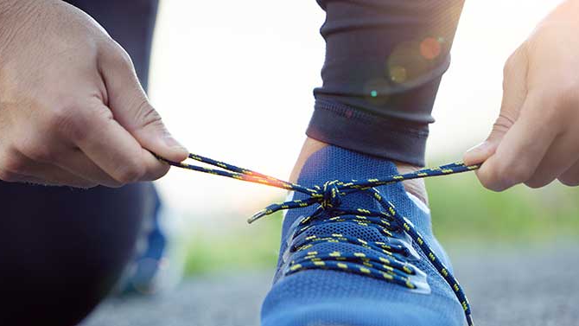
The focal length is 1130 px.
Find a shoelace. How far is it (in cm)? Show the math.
Position in the image: (359, 214)
Edge pixels: (159, 158), (464, 294)
Apparent span = sqrt((464 - 159)**2 + (294 - 158)**2) = 334 px
Actual span ~ 18.3 cm
Depth = focal length * actual span / apparent span = 1130 * 18.3 / 334 = 61.9 cm
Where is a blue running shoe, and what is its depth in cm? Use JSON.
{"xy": [361, 288], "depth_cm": 59.2}
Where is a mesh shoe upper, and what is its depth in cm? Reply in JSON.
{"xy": [351, 288], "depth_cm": 59.0}
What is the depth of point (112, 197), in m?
0.892
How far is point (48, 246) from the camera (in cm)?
88.5
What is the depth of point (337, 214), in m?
0.646
